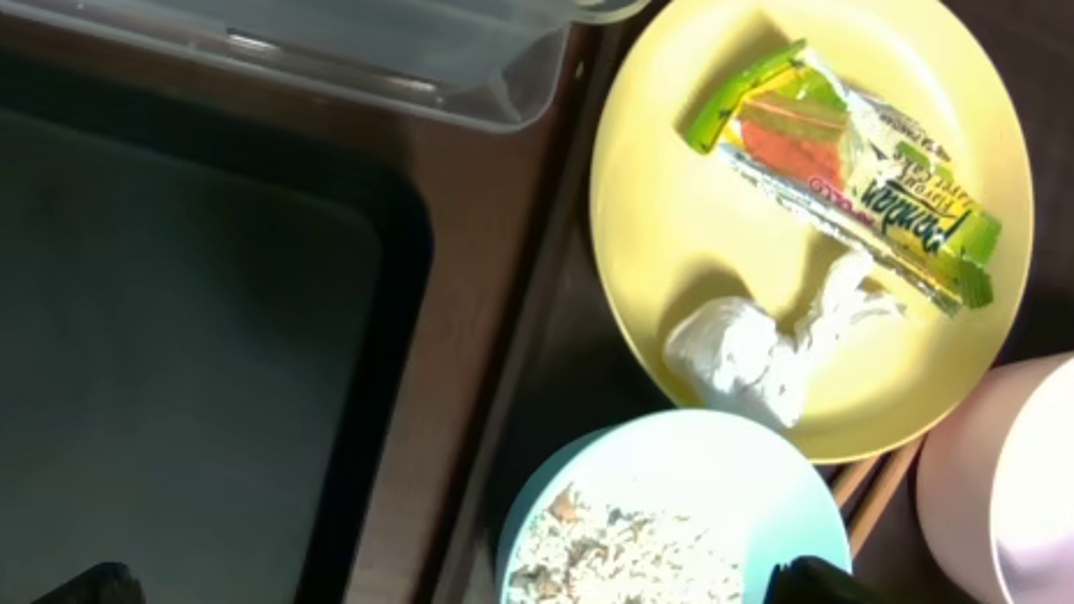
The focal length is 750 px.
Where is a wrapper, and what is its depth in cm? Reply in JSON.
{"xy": [841, 158], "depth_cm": 28.6}
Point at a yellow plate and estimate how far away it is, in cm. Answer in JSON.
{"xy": [702, 241], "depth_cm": 28.0}
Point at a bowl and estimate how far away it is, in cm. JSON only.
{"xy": [711, 459], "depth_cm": 25.2}
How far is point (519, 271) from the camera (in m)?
0.268
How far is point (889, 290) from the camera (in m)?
0.296
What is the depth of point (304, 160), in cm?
24.0
